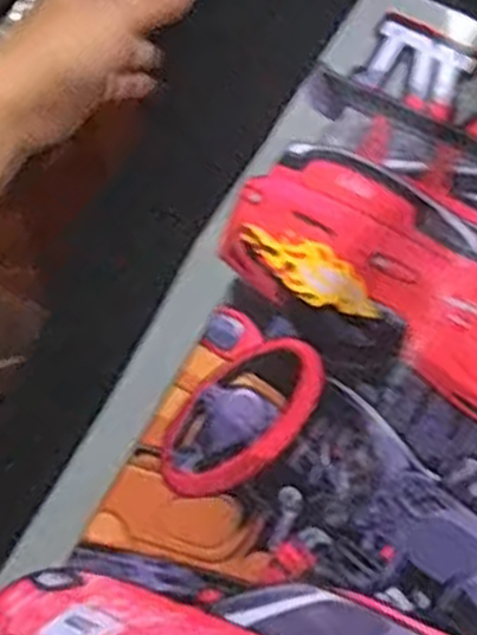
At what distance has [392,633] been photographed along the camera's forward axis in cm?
44.4

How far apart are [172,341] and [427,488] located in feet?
0.48

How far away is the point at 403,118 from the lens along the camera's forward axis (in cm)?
49.6

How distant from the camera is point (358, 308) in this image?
477 millimetres

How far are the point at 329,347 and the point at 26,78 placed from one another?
7.91 inches

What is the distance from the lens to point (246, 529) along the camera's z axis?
18.24 inches

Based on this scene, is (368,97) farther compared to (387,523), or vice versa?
(368,97)

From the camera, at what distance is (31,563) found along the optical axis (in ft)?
1.57

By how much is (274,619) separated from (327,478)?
6.6 cm

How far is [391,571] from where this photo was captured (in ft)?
1.47

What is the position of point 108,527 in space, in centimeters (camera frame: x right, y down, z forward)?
(-6.1, 9.9, 47.3)

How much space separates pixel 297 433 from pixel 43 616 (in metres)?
0.14

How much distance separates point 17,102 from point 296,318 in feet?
0.58

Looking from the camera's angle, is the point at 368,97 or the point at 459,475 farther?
the point at 368,97

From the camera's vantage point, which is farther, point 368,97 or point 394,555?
point 368,97

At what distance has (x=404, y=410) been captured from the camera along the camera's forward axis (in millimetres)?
463

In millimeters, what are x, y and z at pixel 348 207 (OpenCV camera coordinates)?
(58, -58, 489)

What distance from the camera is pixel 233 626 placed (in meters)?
0.46

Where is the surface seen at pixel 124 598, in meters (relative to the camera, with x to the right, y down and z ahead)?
(-0.052, 0.130, 0.468)

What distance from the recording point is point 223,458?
471 millimetres
